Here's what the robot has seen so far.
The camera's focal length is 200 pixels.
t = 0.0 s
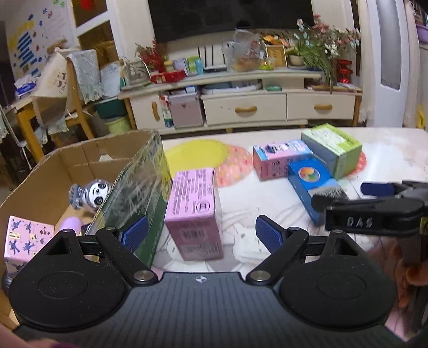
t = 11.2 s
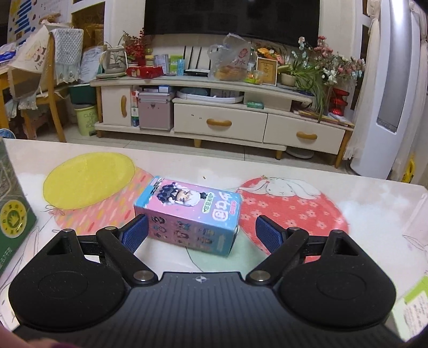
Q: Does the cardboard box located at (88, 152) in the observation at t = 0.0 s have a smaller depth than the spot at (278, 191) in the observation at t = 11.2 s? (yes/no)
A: No.
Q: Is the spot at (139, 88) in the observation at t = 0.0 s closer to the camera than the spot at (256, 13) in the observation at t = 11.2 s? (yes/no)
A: No.
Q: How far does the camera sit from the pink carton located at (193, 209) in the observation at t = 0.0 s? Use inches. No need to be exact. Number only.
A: 6
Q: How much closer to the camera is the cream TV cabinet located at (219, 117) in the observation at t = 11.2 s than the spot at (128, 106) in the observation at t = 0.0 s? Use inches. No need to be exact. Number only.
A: 10
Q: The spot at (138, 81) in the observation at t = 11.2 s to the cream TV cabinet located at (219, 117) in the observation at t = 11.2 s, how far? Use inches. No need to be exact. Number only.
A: 20
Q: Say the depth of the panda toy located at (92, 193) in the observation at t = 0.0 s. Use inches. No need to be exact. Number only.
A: 9
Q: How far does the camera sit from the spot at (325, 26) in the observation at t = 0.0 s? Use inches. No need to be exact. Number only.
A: 37
